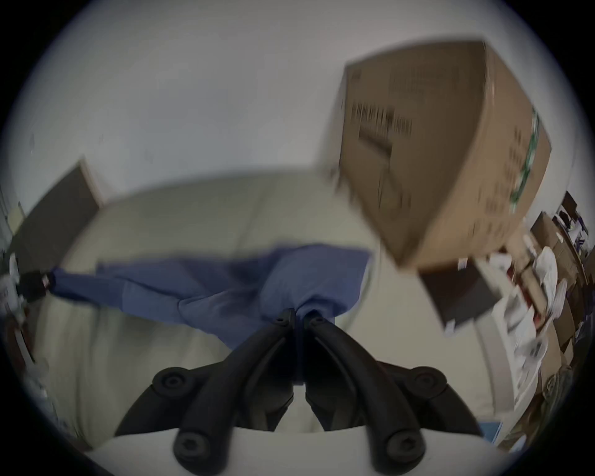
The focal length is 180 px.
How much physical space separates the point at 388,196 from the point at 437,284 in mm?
235

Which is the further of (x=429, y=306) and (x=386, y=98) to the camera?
(x=386, y=98)

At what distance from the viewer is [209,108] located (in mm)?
523

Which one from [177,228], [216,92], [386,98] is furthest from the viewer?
[216,92]

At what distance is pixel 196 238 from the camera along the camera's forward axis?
396mm

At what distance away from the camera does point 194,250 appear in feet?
1.21

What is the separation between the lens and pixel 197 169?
2.301ft

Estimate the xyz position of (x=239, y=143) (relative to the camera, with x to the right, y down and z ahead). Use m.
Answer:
(-0.247, -0.404, 0.653)

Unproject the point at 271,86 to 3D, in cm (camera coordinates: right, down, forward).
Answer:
(-9.8, -57.6, 50.1)

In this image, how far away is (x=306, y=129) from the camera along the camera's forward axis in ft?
2.11

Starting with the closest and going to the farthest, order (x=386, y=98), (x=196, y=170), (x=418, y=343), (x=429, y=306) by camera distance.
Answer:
1. (x=418, y=343)
2. (x=429, y=306)
3. (x=386, y=98)
4. (x=196, y=170)

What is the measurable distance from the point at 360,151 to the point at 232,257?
0.49 meters

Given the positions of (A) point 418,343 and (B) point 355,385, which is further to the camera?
(A) point 418,343

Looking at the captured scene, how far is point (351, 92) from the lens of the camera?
1.564 feet

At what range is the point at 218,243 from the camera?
385 millimetres

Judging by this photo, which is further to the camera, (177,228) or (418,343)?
(177,228)

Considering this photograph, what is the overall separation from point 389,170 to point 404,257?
20.3cm

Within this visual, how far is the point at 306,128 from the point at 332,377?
2.552ft

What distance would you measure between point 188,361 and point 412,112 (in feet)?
1.93

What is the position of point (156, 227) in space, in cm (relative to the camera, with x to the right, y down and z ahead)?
(-44.0, -3.4, 43.2)

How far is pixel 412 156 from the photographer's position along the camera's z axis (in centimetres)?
27.0

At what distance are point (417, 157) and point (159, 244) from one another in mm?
631

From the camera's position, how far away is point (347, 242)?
1.278 ft
